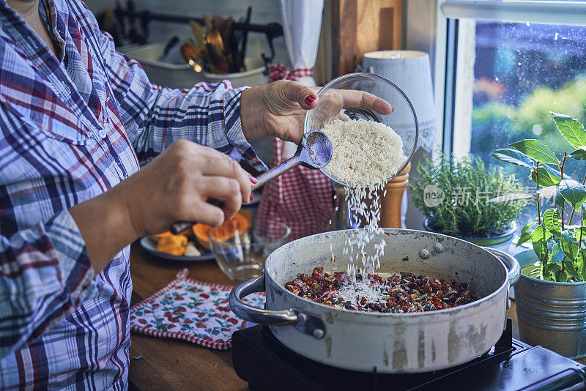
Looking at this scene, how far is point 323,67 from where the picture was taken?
189 centimetres

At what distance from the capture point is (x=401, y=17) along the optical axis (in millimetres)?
1654

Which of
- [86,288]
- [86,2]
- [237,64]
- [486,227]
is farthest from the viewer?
[86,2]

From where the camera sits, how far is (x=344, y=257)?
104 cm

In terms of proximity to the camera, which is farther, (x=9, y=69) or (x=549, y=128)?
(x=549, y=128)

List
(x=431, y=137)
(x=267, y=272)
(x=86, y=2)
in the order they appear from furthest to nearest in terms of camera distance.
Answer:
1. (x=86, y=2)
2. (x=431, y=137)
3. (x=267, y=272)

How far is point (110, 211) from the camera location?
0.68 meters

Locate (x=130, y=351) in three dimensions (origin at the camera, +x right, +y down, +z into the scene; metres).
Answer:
(-0.32, 0.31, 1.13)

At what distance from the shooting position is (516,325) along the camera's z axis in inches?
45.2

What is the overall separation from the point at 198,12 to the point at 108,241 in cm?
197

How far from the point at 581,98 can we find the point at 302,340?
90 cm

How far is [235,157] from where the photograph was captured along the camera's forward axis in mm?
1189

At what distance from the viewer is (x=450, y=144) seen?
167 cm

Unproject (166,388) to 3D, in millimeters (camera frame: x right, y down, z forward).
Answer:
(-220, 336, 1005)

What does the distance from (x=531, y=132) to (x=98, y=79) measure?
1.00m

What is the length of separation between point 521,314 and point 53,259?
31.4 inches

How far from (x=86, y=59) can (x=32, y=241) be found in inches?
16.3

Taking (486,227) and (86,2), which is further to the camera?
(86,2)

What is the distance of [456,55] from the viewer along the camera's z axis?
1580 mm

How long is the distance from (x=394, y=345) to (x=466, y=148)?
1.05 metres

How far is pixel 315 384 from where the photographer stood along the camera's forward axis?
2.54 ft

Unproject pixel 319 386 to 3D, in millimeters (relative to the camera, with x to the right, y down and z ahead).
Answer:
(36, 255, 767)
